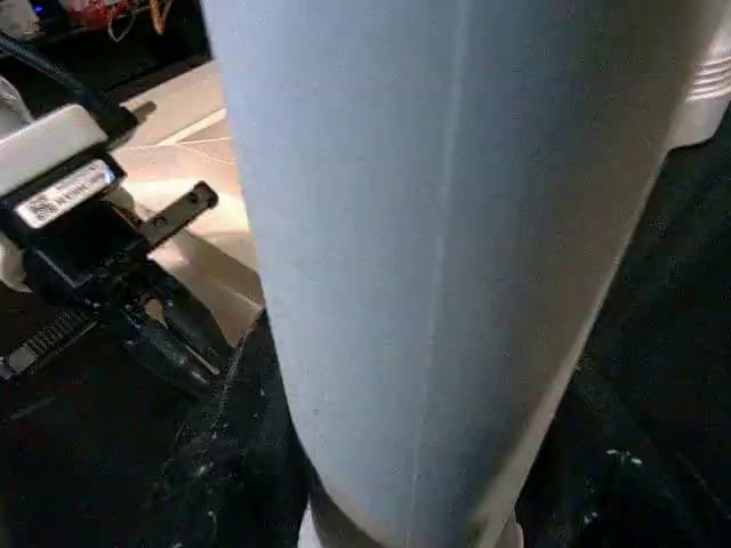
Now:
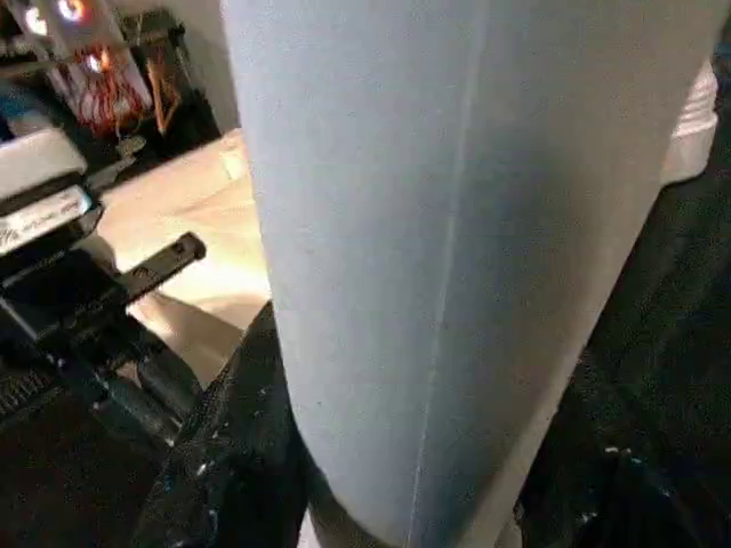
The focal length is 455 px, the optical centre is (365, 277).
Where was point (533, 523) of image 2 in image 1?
on the gripper
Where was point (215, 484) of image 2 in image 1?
on the gripper
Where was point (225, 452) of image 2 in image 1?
on the gripper
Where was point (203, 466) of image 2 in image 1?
on the gripper
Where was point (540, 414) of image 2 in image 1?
on the gripper
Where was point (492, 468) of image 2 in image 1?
on the gripper
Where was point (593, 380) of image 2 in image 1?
on the gripper
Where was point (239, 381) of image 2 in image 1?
on the gripper
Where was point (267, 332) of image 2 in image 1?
on the gripper
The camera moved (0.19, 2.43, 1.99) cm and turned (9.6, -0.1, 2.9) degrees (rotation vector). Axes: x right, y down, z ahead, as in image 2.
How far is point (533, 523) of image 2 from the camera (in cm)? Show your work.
Match in image 1: it moves with the camera, so can't triangulate
Depth by eye ~ 8.1 cm
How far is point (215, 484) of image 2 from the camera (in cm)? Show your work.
Match in image 1: it moves with the camera, so can't triangulate
Depth by eye ~ 5.8 cm
